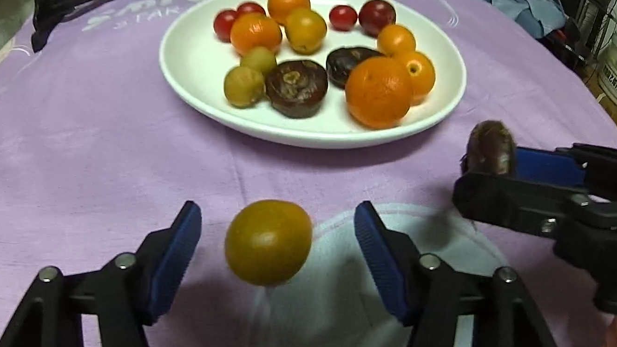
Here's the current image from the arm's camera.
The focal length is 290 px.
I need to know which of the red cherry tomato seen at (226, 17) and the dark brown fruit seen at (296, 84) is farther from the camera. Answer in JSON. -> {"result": "red cherry tomato"}
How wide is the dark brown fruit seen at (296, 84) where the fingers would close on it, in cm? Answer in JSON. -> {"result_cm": 3.9}
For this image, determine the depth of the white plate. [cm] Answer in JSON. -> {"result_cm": 23.2}
